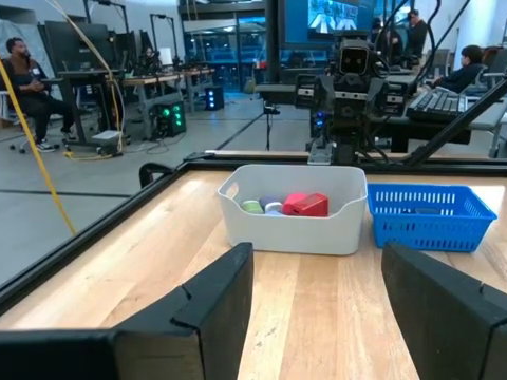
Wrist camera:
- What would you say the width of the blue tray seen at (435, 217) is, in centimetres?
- My estimate is 14.2 cm.
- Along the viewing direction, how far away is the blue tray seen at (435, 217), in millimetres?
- Roughly 419 mm.
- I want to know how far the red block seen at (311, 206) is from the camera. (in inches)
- Approximately 19.1 in.
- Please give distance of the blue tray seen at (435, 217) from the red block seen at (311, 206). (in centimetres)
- roughly 16.3 cm
